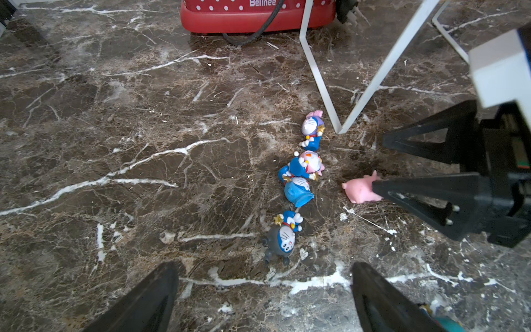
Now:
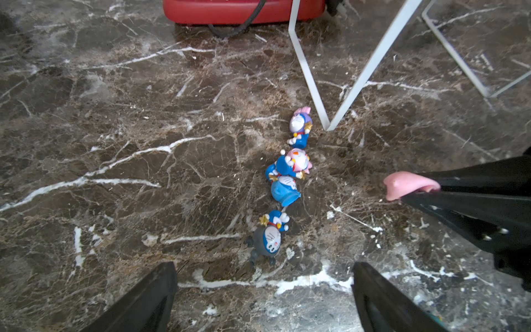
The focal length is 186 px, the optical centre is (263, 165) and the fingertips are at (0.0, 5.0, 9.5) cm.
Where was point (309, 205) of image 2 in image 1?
[321, 207]
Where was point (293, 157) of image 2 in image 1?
[306, 158]
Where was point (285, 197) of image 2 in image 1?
[298, 198]
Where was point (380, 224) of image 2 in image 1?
[394, 227]
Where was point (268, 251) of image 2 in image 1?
[283, 251]
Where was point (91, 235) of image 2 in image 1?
[112, 232]
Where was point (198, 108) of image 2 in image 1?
[213, 112]
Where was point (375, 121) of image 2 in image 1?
[387, 124]
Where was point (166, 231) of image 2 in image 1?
[183, 229]
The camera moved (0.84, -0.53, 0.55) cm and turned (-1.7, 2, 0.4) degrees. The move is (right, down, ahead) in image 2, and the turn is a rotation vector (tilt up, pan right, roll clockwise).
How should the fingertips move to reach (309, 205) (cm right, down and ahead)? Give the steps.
Same point in image 1: (321, 207)
Lens distortion: small
With the camera's turn undone = (321, 207) rotated by (1.7, -2, -0.4) degrees = (314, 200)
Parallax in x = 314 - 309 = 5 px, too small to triangulate
Depth by eye ≈ 22.2 cm
Right of the camera ≈ 5.4 cm
Down from the camera ≈ 4.5 cm
From the fingertips = (right, down, depth) - fingertips = (5.4, 4.5, 22.2) - (0.0, 5.0, 9.5) = (5.4, -0.5, 12.7) cm
If I closed now, would that point be between the fingertips? no
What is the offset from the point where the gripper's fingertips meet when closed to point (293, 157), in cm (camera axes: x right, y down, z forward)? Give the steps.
Same point in image 1: (306, 158)
Lens distortion: small
With the camera's turn undone = (306, 158) rotated by (1.7, -2, -0.4) degrees = (299, 152)
Parallax in x = 299 - 293 = 6 px, too small to triangulate
Depth by eye ≈ 21.4 cm
Right of the camera = (x - centre x) · depth / focal length = (293 - 263) · 21.4 / 186 = 3.5 cm
Down from the camera = (y - centre y) · depth / focal length = (157 - 165) · 21.4 / 186 = -0.9 cm
From the fingertips = (right, down, depth) - fingertips = (3.5, -0.9, 21.4) - (0.0, 5.0, 9.5) = (3.5, -5.9, 11.9) cm
If I closed now, would that point be between the fingertips? no
